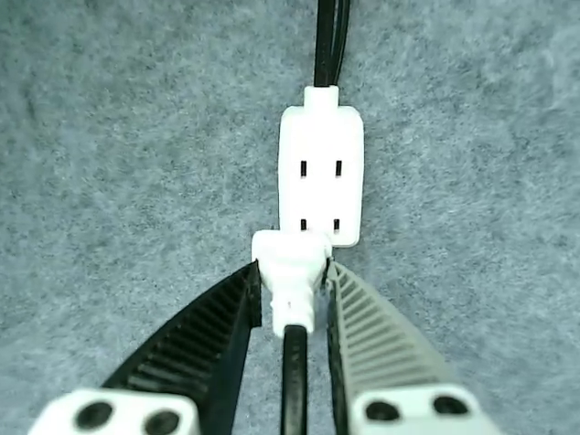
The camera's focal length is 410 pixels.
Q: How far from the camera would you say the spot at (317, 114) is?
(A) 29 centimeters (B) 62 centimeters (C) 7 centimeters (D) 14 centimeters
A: D
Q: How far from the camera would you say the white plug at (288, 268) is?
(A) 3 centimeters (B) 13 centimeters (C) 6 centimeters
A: B
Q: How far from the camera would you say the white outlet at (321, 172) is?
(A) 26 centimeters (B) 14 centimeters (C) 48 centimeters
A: B
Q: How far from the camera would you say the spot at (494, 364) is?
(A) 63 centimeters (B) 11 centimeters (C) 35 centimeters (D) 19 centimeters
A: D
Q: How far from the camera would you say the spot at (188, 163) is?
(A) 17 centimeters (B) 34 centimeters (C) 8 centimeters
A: A
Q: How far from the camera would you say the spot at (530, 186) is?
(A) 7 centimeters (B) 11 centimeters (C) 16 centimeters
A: C
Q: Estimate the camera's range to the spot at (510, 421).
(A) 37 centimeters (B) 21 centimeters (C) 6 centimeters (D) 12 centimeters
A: B
